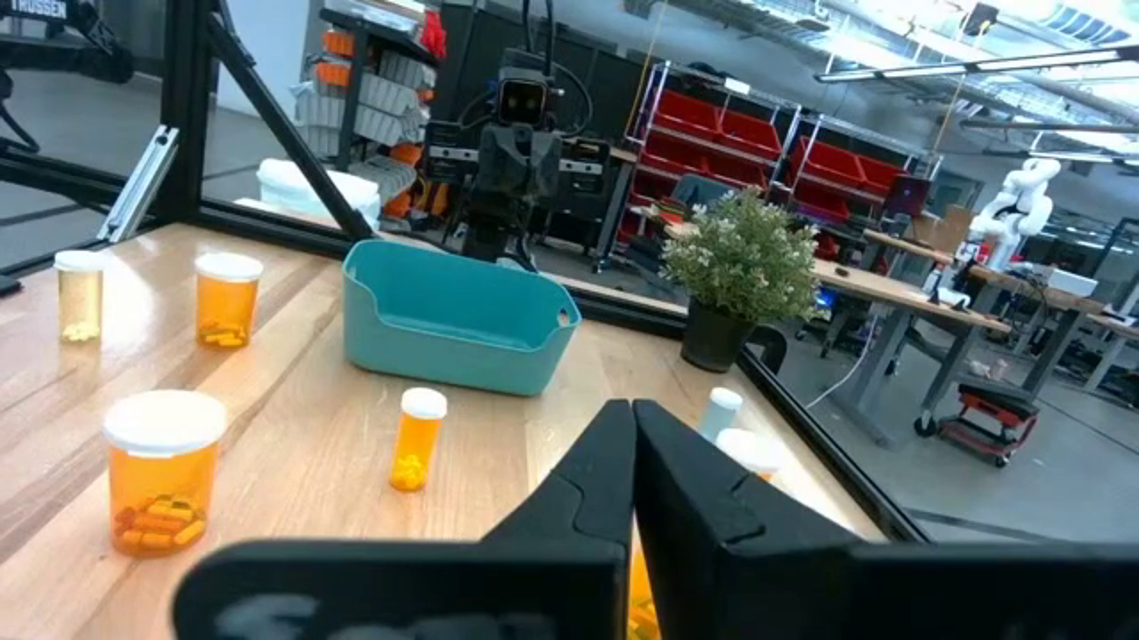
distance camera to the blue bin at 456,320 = 59.3 cm
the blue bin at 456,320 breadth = 18.0 cm
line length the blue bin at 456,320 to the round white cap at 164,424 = 34.7 cm
